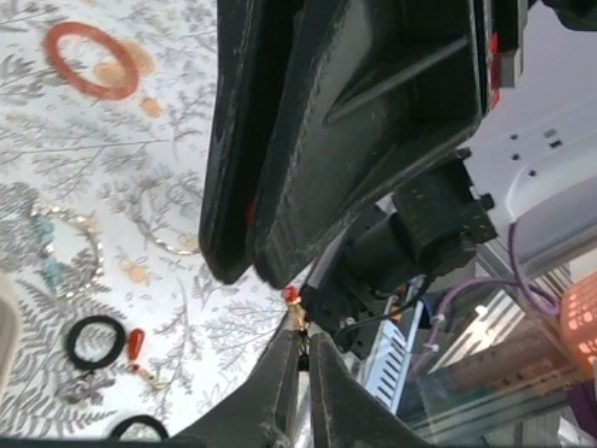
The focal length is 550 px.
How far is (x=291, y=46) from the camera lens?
12.6 centimetres

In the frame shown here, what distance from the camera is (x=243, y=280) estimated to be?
44.3 centimetres

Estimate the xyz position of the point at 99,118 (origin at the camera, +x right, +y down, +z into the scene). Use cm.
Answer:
(-15.4, -8.1, 43.9)

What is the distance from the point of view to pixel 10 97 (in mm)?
395

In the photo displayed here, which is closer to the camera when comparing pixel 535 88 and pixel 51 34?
pixel 51 34

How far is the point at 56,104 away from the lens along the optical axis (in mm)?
417

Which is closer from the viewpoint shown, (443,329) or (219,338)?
(219,338)

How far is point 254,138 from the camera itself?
12.0 cm

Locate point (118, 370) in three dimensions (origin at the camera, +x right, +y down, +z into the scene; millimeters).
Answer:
(-111, 90, 334)

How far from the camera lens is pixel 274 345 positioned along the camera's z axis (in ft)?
0.424

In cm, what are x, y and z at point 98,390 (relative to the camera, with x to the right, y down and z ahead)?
(-11.8, 9.8, 31.8)

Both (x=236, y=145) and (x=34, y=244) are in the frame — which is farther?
(x=34, y=244)

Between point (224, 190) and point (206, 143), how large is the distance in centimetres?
39.7

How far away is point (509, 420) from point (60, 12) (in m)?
0.613

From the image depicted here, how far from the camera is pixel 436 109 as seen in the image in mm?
152

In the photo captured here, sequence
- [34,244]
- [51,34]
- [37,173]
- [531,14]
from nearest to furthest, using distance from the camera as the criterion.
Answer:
[34,244]
[37,173]
[51,34]
[531,14]

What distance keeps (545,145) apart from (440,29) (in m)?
0.321

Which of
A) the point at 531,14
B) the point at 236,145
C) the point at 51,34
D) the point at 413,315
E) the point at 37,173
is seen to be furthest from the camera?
the point at 531,14

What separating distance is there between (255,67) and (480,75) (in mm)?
63

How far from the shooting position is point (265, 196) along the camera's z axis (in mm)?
109

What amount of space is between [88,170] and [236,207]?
31.8cm

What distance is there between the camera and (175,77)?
525 mm

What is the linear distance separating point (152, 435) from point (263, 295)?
0.504 ft
